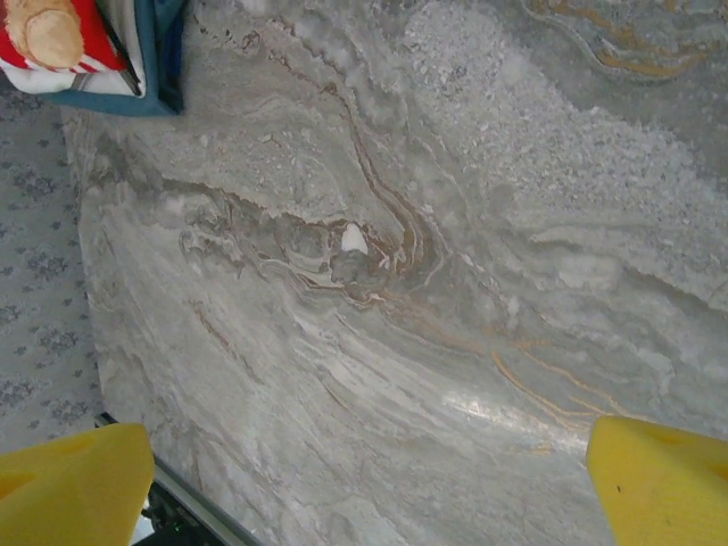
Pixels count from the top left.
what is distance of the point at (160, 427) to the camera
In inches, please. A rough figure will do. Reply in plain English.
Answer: 21 inches.
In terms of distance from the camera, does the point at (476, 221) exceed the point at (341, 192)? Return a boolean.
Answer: False
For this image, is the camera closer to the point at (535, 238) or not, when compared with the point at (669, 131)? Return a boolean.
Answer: False
